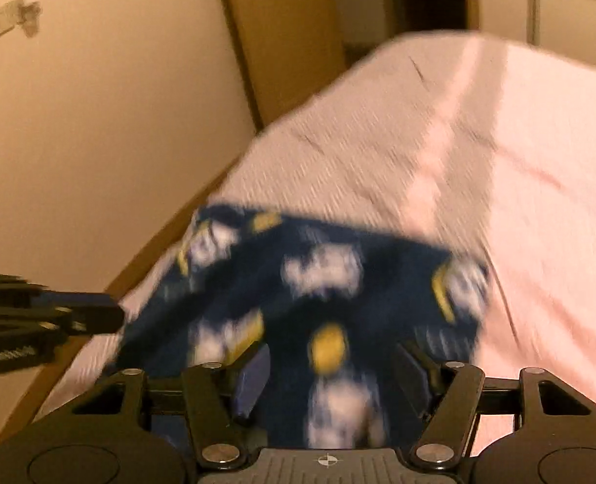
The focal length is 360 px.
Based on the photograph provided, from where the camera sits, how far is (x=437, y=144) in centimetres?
43.2

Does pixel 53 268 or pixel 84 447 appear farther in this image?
pixel 53 268

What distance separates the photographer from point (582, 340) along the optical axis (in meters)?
0.224

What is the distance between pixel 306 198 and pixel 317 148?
103mm

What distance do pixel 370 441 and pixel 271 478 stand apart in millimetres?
142

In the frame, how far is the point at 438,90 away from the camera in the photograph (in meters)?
0.532

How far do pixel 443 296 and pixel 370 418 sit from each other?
0.089 meters

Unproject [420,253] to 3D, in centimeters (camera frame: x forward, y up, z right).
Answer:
(24.0, -0.7, 8.3)

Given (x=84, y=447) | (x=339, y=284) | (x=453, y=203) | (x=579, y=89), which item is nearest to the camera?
(x=84, y=447)

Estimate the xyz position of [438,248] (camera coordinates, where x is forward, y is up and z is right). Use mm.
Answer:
(239, -4, 97)

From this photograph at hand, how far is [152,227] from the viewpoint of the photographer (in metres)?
1.324

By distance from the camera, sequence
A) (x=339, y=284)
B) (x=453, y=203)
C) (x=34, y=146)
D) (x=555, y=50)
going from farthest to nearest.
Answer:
(x=555, y=50) → (x=34, y=146) → (x=453, y=203) → (x=339, y=284)

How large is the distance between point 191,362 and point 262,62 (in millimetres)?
1505

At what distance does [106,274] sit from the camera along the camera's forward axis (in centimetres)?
119.7

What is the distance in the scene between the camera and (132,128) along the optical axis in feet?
3.719

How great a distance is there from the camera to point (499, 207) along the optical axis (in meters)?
0.342

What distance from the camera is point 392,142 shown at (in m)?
0.447

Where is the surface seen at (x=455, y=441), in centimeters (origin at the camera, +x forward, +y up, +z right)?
(5.6, -3.7, 2.9)

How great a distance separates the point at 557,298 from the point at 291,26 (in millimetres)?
1655

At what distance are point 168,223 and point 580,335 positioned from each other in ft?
4.537

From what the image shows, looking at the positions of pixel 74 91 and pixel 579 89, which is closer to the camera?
pixel 579 89

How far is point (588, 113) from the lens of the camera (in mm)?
441

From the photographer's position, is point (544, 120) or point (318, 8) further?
point (318, 8)
